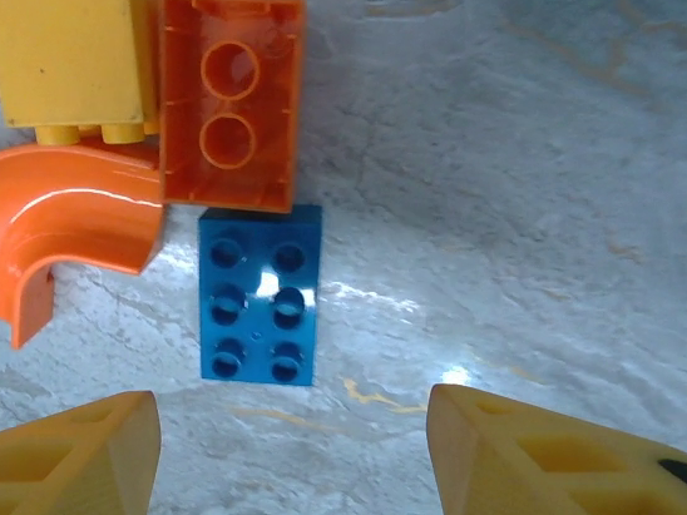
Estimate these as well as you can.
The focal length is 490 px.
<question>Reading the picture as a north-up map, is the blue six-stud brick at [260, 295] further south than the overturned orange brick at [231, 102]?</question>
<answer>Yes</answer>
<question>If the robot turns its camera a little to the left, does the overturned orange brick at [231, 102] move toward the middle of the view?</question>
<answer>Yes</answer>
